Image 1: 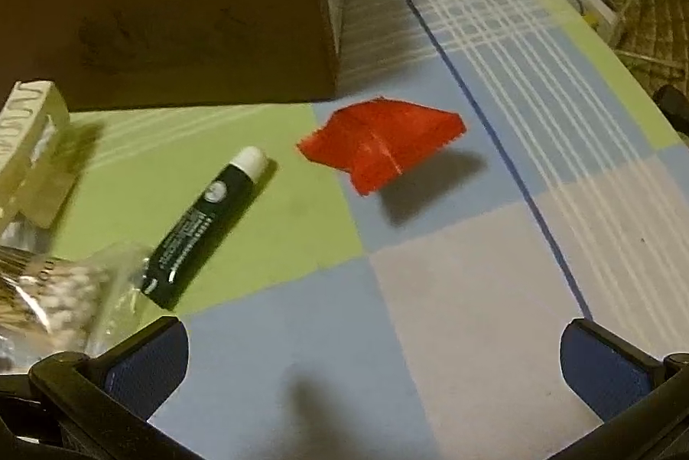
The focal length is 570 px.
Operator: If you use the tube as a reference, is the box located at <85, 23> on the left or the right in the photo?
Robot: left
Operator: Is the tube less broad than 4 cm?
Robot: Yes
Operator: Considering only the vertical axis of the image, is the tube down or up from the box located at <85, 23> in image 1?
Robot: down
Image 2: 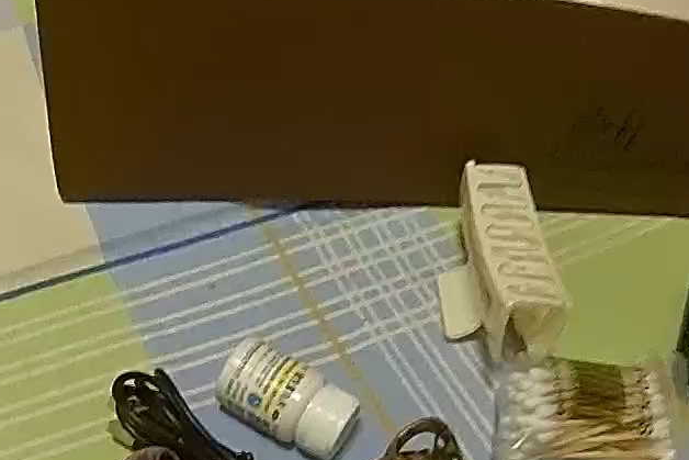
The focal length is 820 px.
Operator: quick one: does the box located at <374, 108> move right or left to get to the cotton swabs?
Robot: right
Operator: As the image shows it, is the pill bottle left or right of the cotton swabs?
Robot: left
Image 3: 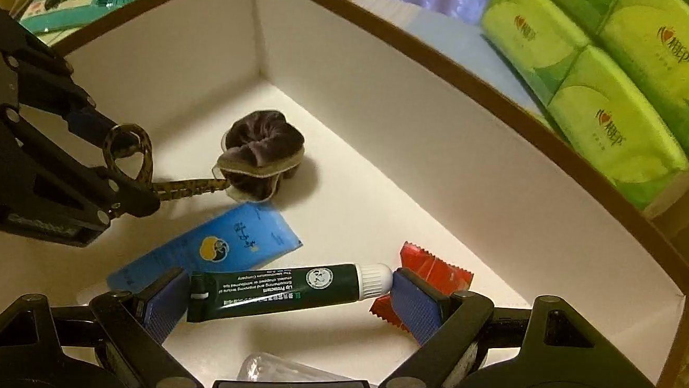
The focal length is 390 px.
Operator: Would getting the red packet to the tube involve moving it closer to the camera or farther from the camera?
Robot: closer
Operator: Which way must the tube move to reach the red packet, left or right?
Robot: right
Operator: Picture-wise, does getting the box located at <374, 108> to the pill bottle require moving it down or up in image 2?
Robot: down
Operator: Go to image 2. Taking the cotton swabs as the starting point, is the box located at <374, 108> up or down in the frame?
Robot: up
